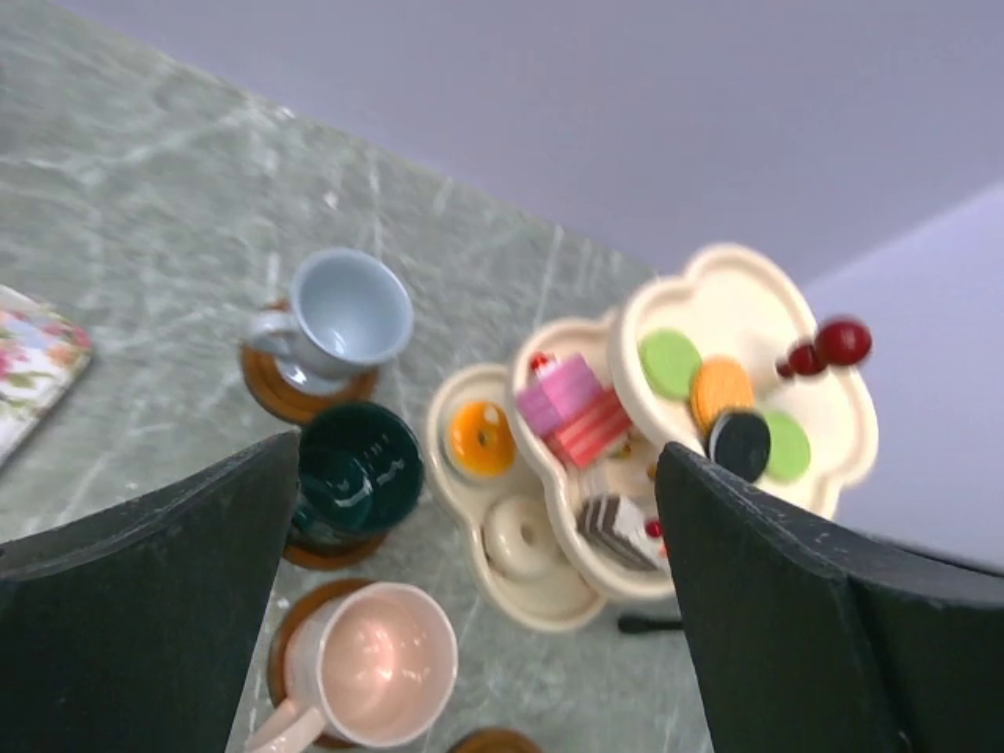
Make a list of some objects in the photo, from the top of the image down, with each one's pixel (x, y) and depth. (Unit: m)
- light blue mug: [347, 316]; 0.468 m
- green macaron: [669, 360]; 0.358 m
- brown wooden coaster: [264, 381]; 0.465 m
- orange macaron: [720, 383]; 0.360 m
- toy cake slice: [560, 391]; 0.415 m
- toy cake slice: [604, 422]; 0.421 m
- black macaron: [738, 441]; 0.346 m
- toy donut: [480, 444]; 0.525 m
- green macaron: [789, 457]; 0.375 m
- dark green mug: [361, 468]; 0.456 m
- toy cake slice: [614, 523]; 0.395 m
- toy donut: [520, 542]; 0.519 m
- white tiered dessert stand: [527, 552]; 0.522 m
- brown wooden coaster: [319, 559]; 0.443 m
- brown wooden coaster: [314, 600]; 0.433 m
- pink mug: [375, 665]; 0.407 m

